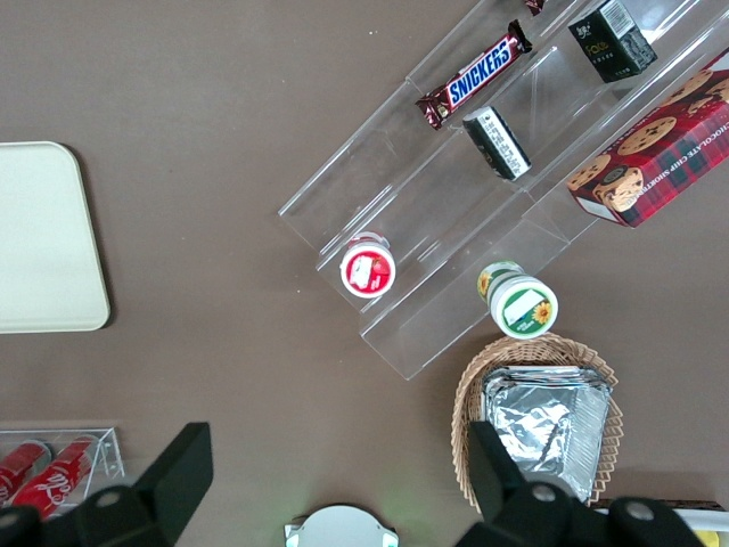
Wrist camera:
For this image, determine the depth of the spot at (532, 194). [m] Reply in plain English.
Looking through the camera, the spot at (532, 194) is about 0.538 m away.

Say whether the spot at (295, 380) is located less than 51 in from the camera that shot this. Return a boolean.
true

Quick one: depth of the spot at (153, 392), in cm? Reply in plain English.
The range from the camera to the spot at (153, 392) is 65.6 cm.

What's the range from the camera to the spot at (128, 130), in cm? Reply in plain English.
In camera coordinates, the spot at (128, 130) has a depth of 54.9 cm.

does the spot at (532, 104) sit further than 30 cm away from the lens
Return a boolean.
true

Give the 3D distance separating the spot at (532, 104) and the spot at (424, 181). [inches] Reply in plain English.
The spot at (424, 181) lies at a distance from the spot at (532, 104) of about 6.1 in.

